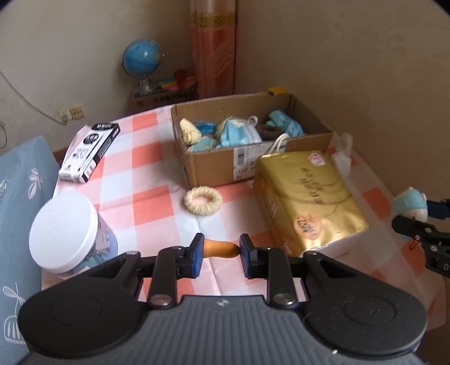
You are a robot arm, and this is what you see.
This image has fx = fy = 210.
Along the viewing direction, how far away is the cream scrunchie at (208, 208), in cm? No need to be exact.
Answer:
26 cm
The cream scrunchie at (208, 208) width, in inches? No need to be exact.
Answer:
2 in
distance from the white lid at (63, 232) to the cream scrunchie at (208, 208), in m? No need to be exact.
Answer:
0.18 m
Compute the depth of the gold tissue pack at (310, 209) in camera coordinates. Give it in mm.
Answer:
199 mm
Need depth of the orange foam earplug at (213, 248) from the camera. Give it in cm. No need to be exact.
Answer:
14 cm
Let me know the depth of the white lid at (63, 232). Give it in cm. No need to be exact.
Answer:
17 cm
